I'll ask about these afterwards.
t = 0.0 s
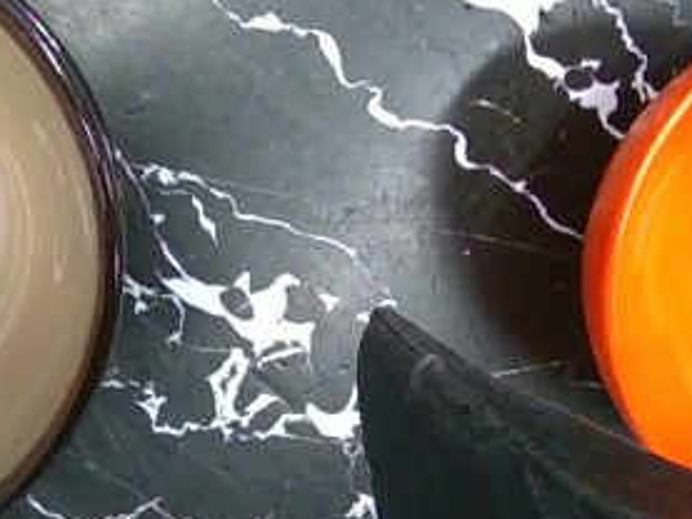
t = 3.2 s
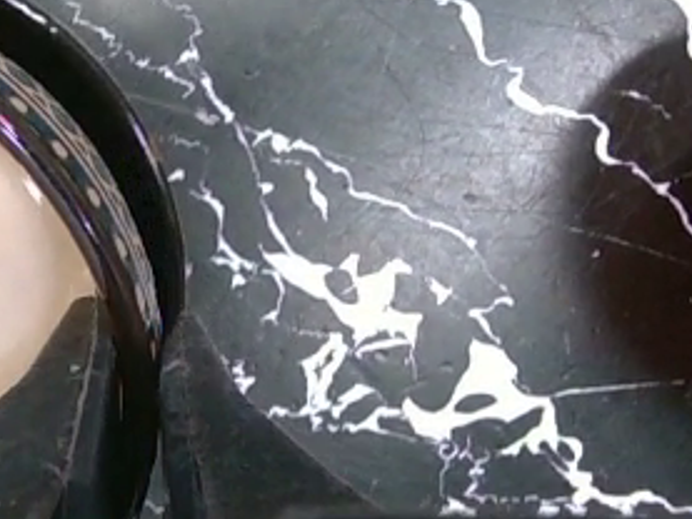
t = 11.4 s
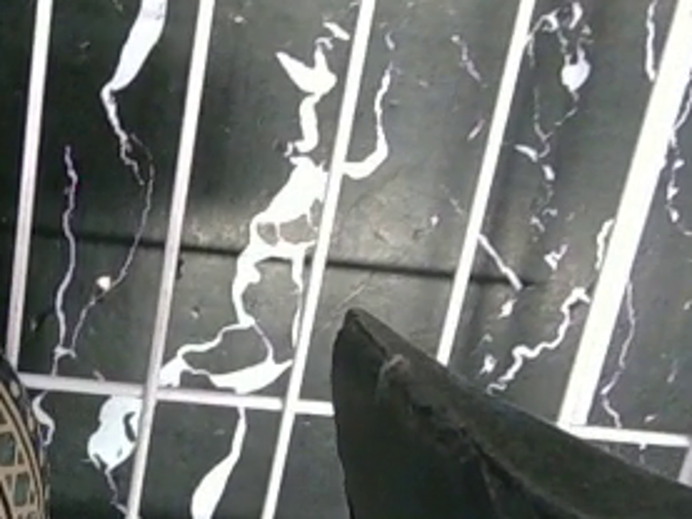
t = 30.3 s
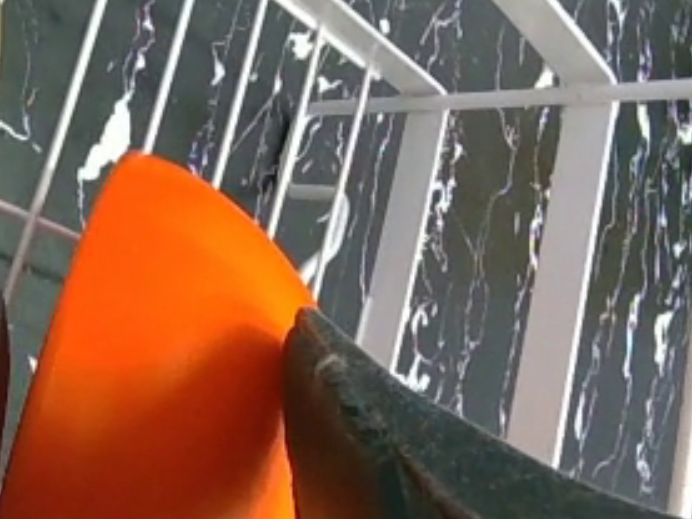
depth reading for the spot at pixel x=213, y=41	12.2 inches
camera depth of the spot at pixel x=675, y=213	27.0 inches
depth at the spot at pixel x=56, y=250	10.3 inches
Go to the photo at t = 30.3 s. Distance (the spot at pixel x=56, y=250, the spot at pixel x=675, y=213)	20.2 inches
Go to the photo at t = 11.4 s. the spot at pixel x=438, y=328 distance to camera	9.2 inches
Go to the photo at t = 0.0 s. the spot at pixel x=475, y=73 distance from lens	9.7 inches
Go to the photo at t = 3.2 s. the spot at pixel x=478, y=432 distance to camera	9.6 inches
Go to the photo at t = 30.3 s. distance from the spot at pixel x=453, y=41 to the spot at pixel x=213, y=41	6.2 inches
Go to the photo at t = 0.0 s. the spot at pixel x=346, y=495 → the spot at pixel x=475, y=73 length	4.3 inches
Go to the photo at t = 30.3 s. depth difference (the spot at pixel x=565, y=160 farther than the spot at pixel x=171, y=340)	6.3 inches
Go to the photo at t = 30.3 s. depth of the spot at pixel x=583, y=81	11.3 inches
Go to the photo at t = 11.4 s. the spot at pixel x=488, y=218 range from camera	8.9 inches
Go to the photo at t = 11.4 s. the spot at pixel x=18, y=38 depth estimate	7.6 inches
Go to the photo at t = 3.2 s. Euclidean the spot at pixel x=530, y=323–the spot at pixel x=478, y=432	1.1 inches
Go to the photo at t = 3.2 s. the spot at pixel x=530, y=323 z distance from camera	9.4 inches
